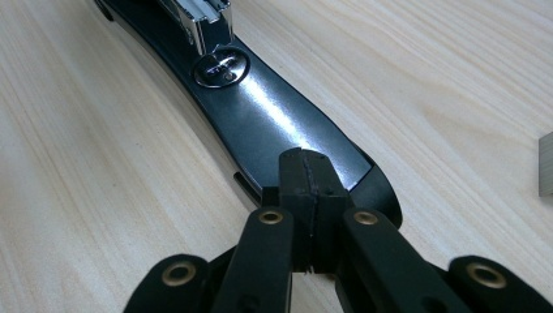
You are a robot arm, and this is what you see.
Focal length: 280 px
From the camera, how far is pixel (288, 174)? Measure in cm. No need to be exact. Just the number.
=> 9
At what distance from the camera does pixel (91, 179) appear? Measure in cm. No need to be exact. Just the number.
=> 13
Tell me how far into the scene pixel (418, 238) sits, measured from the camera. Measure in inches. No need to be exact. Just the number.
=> 5
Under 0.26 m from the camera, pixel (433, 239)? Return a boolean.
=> true
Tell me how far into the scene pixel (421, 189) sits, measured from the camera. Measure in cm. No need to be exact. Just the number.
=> 13
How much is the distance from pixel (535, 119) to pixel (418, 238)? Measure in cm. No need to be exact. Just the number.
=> 10
